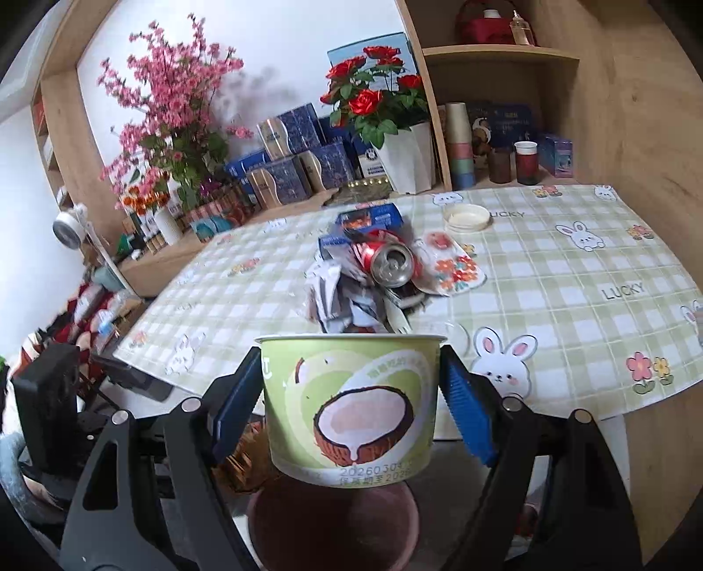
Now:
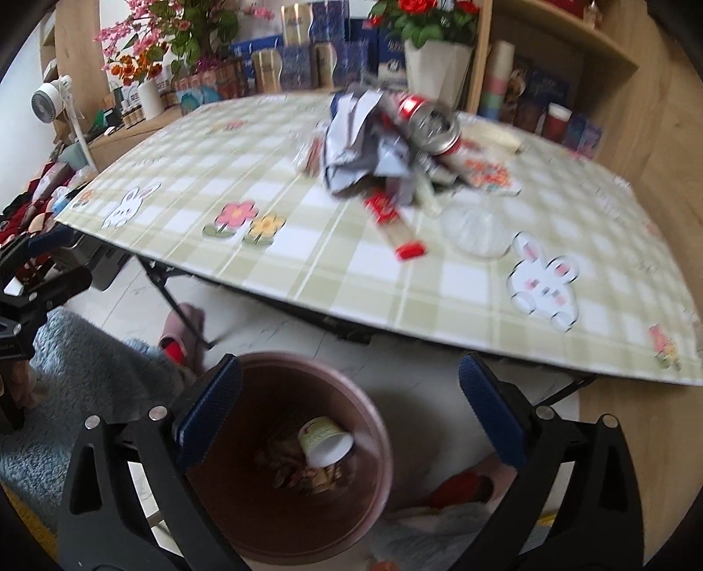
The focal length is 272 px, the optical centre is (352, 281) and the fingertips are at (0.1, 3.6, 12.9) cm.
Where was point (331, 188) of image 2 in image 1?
[329, 333]
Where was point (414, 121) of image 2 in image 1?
[375, 269]
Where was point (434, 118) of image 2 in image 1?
[390, 260]
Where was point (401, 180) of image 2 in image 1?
[373, 327]
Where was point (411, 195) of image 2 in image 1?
[386, 329]
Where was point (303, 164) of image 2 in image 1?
[307, 314]
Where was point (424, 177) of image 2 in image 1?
[395, 306]
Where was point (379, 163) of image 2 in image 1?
[355, 318]
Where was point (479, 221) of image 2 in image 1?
[444, 330]
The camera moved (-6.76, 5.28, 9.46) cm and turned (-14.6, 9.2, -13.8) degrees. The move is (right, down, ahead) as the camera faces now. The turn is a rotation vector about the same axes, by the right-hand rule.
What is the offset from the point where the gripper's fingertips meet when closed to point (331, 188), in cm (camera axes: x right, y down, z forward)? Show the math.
Same point in image 1: (329, 333)
Lens distortion: too large to triangulate
Depth ~ 23.2 cm
Right of the camera ~ -1.8 cm
Down from the camera ~ -8.3 cm
From the fingertips = (right, down, depth) - fingertips = (-1.8, -8.3, 23.2) - (0.1, 3.6, 12.9) = (-1.9, -11.9, 10.3) cm
Between the fingers? no
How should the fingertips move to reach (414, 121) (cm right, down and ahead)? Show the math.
Same point in image 1: (375, 269)
Lens distortion: too large to triangulate
Depth ~ 21.1 cm
Right of the camera ~ 5.7 cm
Down from the camera ~ -14.6 cm
From the fingertips = (right, down, depth) - fingertips = (5.7, -14.6, 21.1) - (0.1, 3.6, 12.9) = (5.6, -18.2, 8.2) cm
Between the fingers? no
